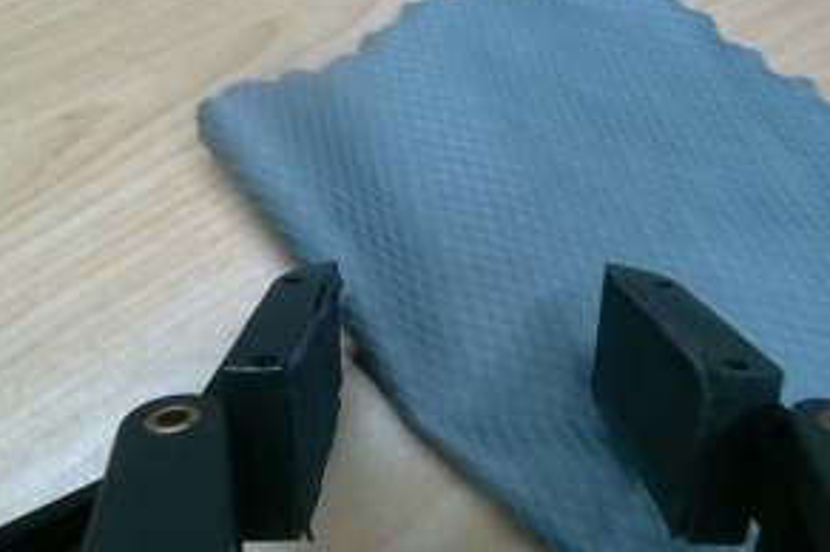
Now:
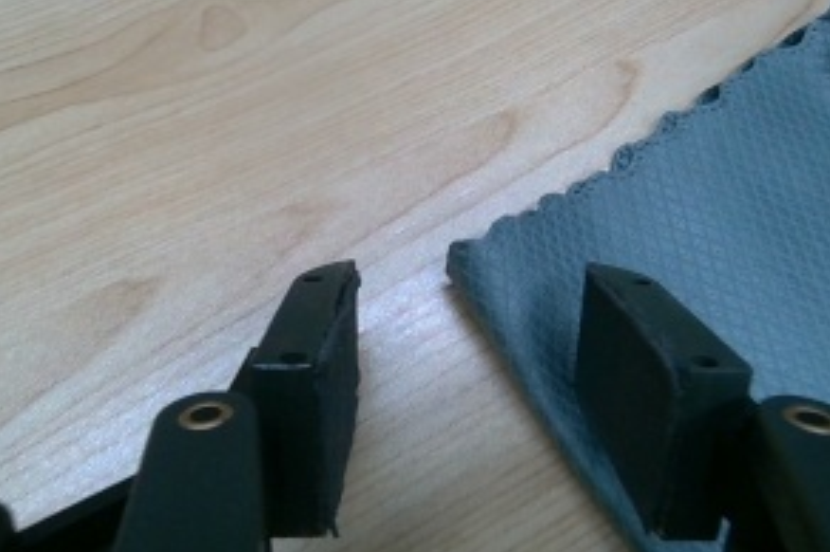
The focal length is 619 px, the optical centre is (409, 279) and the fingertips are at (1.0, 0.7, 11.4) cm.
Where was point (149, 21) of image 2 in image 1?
out of view
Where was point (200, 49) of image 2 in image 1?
out of view
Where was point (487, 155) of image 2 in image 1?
[248, 55]
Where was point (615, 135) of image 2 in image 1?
[363, 27]
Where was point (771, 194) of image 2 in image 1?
[507, 61]
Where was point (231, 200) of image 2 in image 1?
[12, 114]
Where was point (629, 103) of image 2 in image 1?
[379, 3]
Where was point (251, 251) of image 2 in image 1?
[29, 153]
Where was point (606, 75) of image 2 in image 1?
out of view
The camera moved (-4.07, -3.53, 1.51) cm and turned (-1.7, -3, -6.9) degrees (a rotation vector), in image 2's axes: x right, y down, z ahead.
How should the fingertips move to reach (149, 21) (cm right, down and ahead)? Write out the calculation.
In image 1: out of view, so can't triangulate
Depth by eye: about 14.9 cm
Right of the camera = (x - centre x) * depth / focal length = (149 - 409) * 14.9 / 619 = -6.3 cm
Down from the camera = (y - centre y) * depth / focal length = (21 - 279) * 14.9 / 619 = -6.2 cm
Offset = (right, down, depth) - fingertips = (-6.3, -6.2, 14.9) - (1.0, 0.7, 11.4) = (-7.3, -6.9, 3.5) cm
Between the fingers? no
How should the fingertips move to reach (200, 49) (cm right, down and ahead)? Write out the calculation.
In image 1: out of view, so can't triangulate
Depth by eye: about 14.5 cm
Right of the camera = (x - centre x) * depth / focal length = (200 - 409) * 14.5 / 619 = -4.9 cm
Down from the camera = (y - centre y) * depth / focal length = (49 - 279) * 14.5 / 619 = -5.4 cm
Offset = (right, down, depth) - fingertips = (-4.9, -5.4, 14.5) - (1.0, 0.7, 11.4) = (-5.9, -6.1, 3.1) cm
Between the fingers? no
